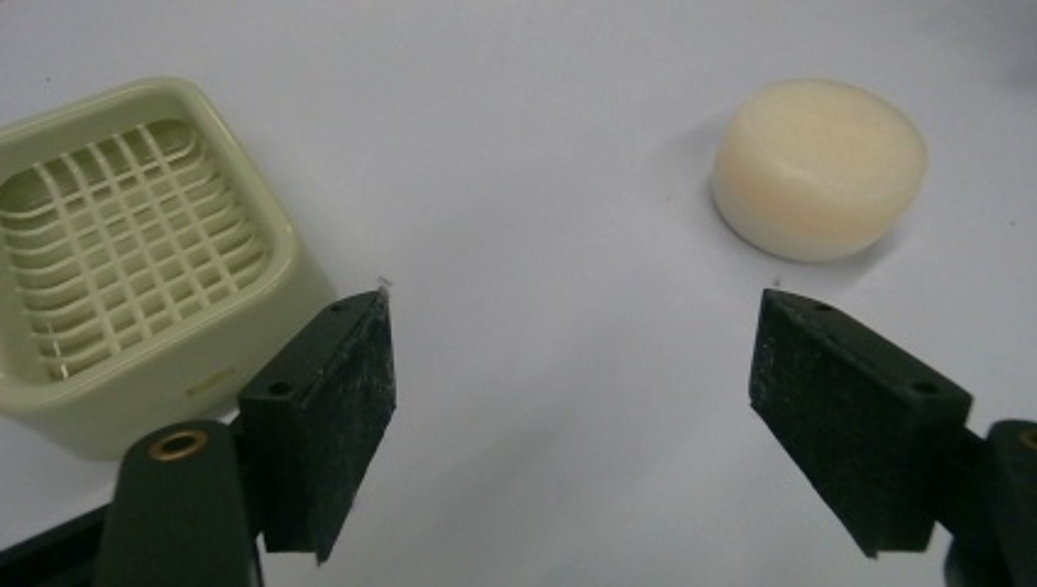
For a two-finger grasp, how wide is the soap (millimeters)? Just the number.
61

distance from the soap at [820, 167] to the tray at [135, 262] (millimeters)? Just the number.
223

